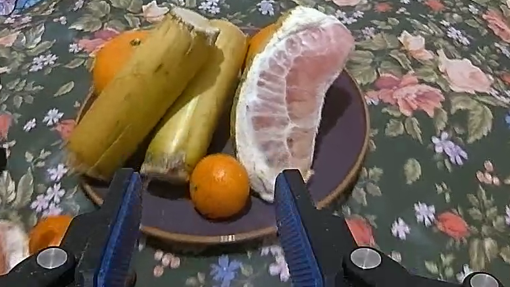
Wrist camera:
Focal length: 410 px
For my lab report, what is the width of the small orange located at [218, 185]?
1.2 inches.
